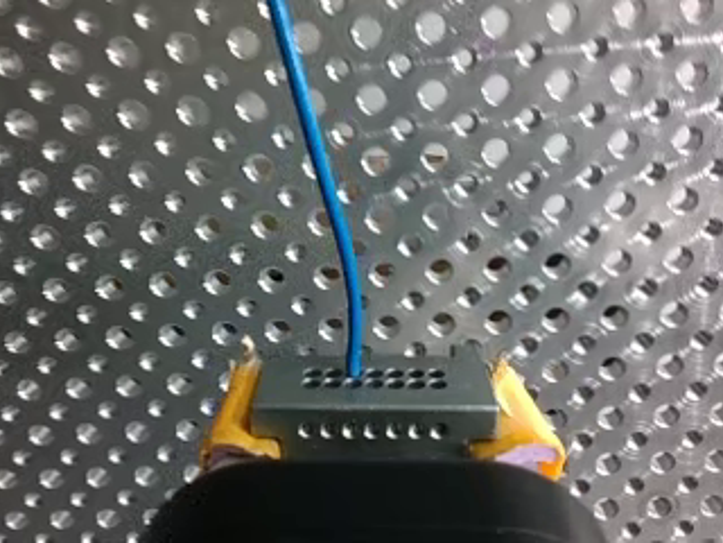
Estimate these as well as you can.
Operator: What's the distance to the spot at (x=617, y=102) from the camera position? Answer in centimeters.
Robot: 21.8 cm, roughly.
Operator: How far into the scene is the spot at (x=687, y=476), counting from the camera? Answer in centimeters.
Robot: I'd estimate 25.6 cm.
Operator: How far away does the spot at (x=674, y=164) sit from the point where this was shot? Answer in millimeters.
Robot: That's 223 mm.
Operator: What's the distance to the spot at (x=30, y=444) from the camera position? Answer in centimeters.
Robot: I'd say 27.3 cm.
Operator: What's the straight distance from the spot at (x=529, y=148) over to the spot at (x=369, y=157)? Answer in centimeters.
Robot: My estimate is 5.3 cm.
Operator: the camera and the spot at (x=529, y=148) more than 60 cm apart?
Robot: No.
